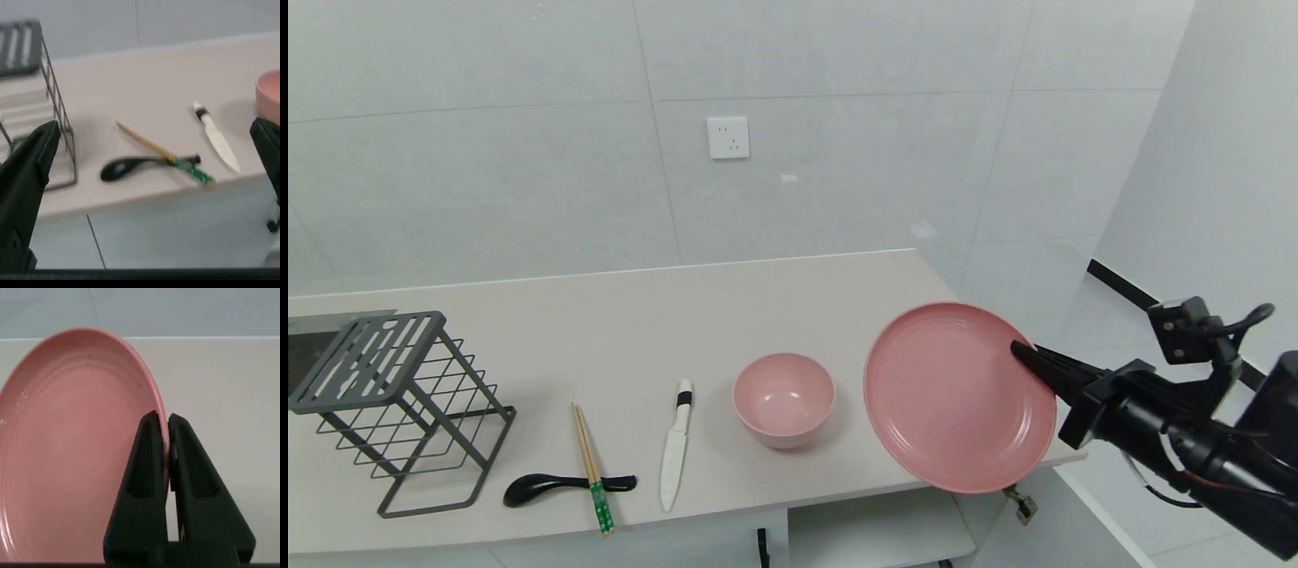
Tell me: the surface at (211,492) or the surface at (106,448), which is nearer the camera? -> surface at (211,492)
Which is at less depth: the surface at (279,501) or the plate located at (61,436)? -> plate located at (61,436)
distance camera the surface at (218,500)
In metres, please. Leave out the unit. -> 0.078
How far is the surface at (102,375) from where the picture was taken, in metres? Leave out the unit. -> 0.155
